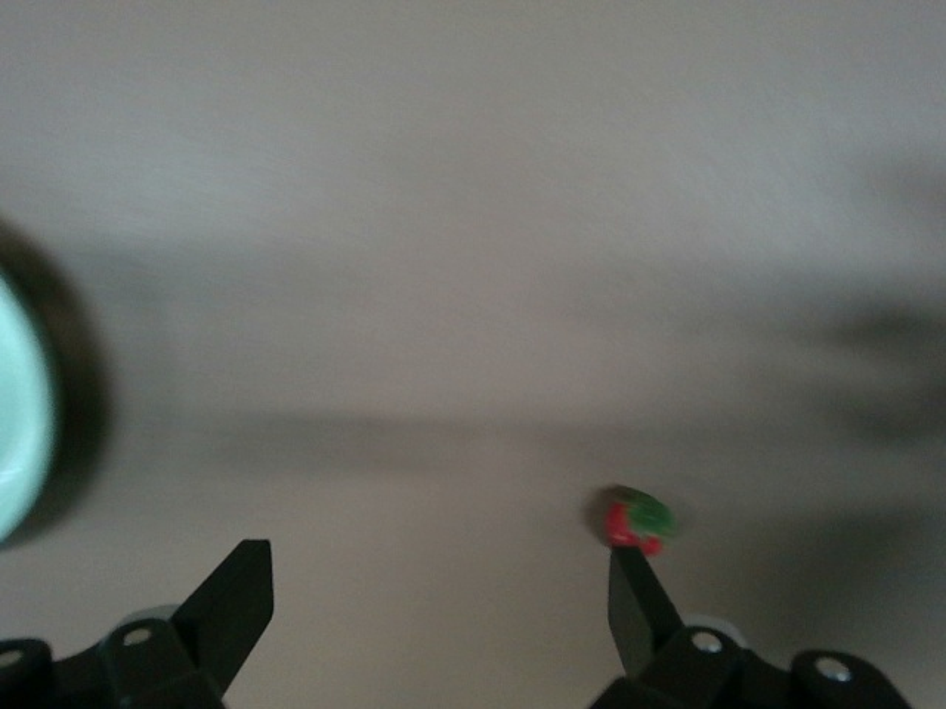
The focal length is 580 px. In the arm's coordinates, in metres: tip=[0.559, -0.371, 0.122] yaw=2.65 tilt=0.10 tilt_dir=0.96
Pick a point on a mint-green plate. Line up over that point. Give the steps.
Mint-green plate: at (16, 429)
Spot straight below the gripper: (460, 438)
Gap right in the image ≈ -0.218 m
Gap up in the image ≈ 0.010 m
Image right, in the arm's axes = (cos(yaw), sin(yaw)) = (cos(2.65), sin(2.65)) = (-0.882, 0.472)
Image up, in the arm's axes = (-sin(yaw), cos(yaw)) = (-0.472, -0.882)
Move = gap right × image right + gap up × image up = -0.218 × (-0.882, 0.472) + 0.010 × (-0.472, -0.882) = (0.188, -0.112) m
Goal = tip + move = (0.559, -0.371) + (0.188, -0.112) = (0.747, -0.483) m
Length of the move = √(0.188² + (-0.112)²) = 0.219 m
Lined up already (within 0.02 m)? 0.219 ≥ 0.02, so no
